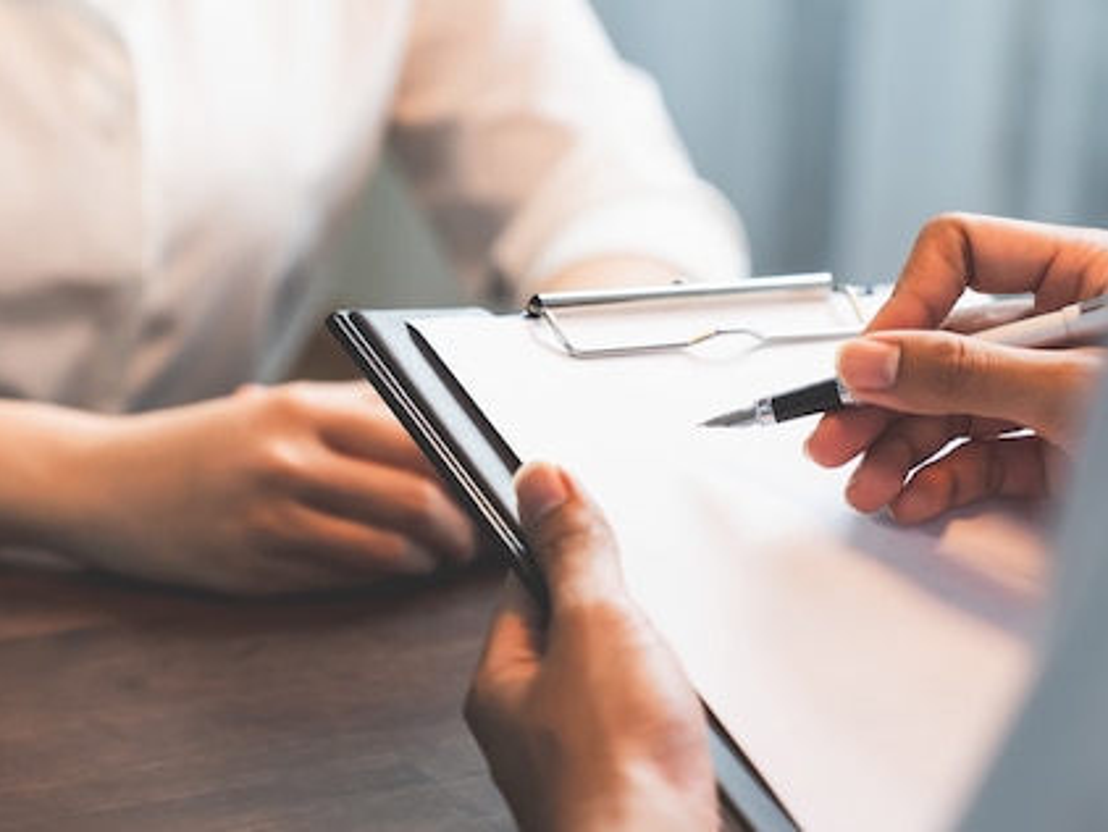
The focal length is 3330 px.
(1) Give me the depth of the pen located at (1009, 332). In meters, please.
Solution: ~0.913 meters
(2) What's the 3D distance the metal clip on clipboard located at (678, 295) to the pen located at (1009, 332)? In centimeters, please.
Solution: ~13.5 centimeters
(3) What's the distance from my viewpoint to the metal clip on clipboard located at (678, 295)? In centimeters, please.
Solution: ~101.8 centimeters
